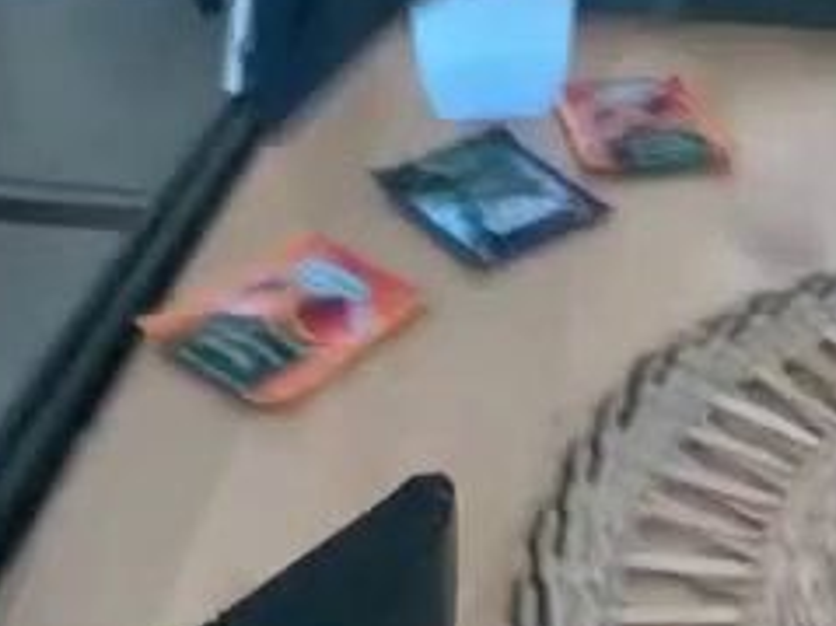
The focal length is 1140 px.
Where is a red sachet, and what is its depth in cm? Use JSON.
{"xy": [641, 127], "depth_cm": 47.6}
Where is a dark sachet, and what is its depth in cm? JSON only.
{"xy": [484, 197], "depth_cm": 43.2}
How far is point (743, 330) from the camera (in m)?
0.375
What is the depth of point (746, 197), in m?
0.446
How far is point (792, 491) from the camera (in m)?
0.324
